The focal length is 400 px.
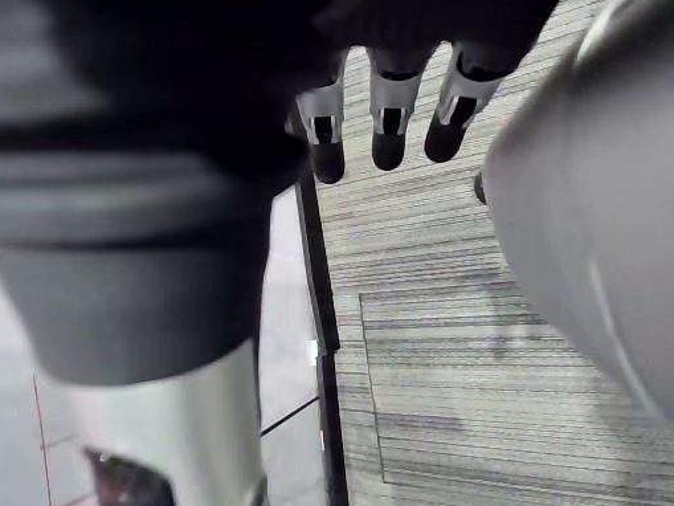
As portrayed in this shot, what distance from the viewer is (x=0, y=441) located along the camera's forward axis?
30.7cm

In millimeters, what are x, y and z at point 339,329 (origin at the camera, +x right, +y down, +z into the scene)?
(4, 139, 735)

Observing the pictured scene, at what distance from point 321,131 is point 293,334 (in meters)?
0.536

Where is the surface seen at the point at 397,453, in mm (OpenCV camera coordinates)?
(102, 339, 681)

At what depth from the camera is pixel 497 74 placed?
4.79 inches

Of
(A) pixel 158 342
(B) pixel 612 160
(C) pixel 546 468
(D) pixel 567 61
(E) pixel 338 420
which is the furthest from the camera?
(E) pixel 338 420

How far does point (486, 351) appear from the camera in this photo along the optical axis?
1.992 feet

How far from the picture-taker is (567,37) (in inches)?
21.64

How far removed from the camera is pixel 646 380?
84 mm

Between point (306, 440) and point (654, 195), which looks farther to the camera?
point (306, 440)

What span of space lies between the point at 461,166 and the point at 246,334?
61.1 cm

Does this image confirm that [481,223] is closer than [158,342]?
No

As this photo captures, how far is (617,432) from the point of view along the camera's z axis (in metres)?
0.526

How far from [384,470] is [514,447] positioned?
0.226 metres

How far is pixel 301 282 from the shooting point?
68.8 centimetres

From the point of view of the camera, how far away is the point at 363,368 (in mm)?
711

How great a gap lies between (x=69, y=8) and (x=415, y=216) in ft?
2.105

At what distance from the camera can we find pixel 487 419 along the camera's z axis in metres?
0.608

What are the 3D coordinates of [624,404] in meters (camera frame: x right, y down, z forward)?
(0.371, 0.196, 0.521)

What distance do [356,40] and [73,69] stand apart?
0.043 metres

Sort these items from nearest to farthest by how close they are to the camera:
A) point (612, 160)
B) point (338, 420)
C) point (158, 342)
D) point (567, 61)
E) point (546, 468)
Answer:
point (158, 342), point (612, 160), point (567, 61), point (546, 468), point (338, 420)

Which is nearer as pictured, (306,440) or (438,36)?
(438,36)

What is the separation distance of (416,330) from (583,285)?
589 millimetres
